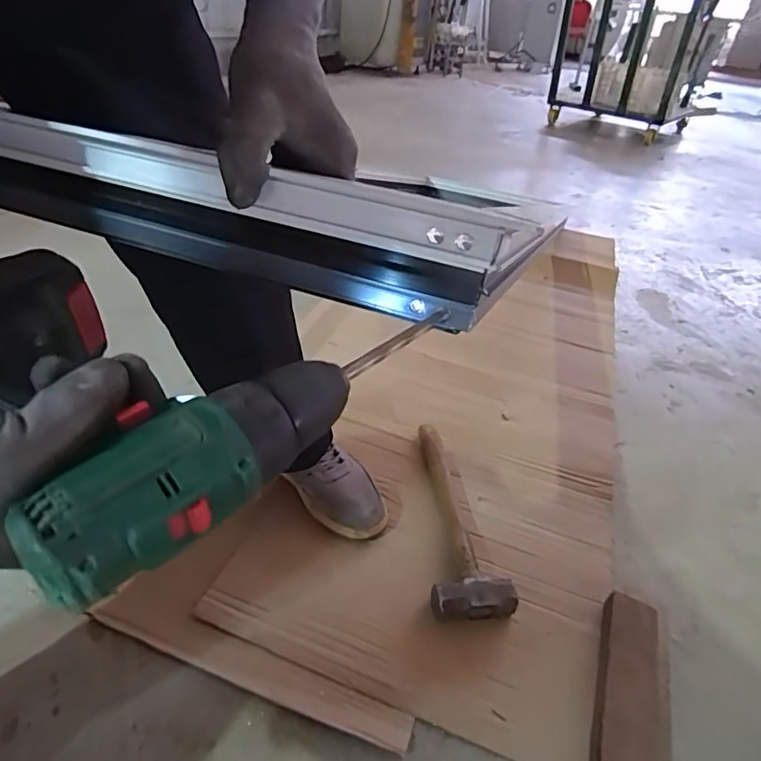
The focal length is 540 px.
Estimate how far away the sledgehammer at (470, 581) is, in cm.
80.9
